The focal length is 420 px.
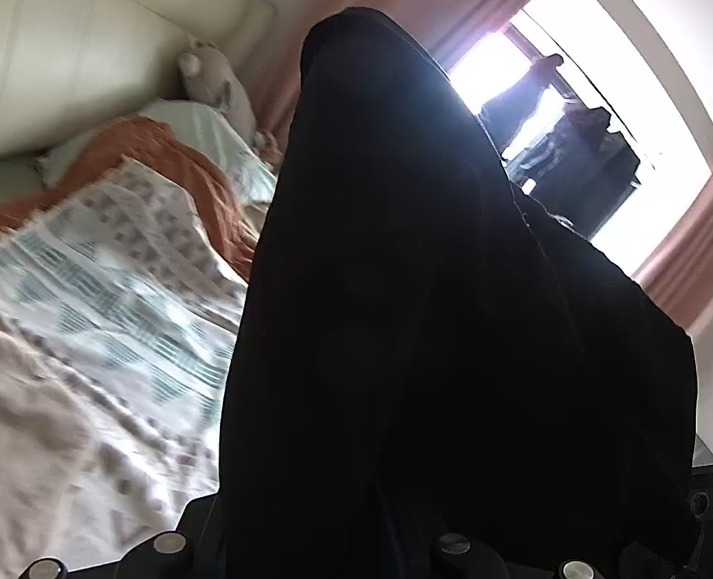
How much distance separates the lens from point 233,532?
7.3cm

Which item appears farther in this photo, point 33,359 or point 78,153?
point 78,153

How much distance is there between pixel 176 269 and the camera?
732 mm

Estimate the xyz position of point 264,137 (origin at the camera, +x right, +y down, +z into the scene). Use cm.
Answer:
(-30.8, -54.3, 141.6)

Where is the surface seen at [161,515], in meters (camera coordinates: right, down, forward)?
(-0.190, 0.220, 0.344)

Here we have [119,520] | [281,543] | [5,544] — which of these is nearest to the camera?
[281,543]

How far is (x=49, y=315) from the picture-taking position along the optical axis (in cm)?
44.6

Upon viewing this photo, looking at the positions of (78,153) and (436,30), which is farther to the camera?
(436,30)

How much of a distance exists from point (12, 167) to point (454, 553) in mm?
929

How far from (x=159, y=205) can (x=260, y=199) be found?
1.147ft

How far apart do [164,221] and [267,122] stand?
89.4 cm

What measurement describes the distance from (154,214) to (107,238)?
0.109m

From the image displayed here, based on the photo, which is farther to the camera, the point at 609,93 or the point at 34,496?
the point at 609,93

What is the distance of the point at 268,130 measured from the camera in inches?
58.65

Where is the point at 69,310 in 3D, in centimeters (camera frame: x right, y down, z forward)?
(-38.4, 1.6, 47.9)

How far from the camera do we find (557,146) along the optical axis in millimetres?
2013

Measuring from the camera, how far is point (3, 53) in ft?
1.290

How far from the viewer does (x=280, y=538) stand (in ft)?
0.246

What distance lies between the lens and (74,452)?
1.033 feet

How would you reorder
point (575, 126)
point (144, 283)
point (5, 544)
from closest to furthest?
point (5, 544) < point (144, 283) < point (575, 126)

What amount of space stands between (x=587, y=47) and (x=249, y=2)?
1758 millimetres

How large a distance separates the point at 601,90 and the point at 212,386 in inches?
104.64

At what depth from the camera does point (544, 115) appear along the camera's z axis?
6.999 ft
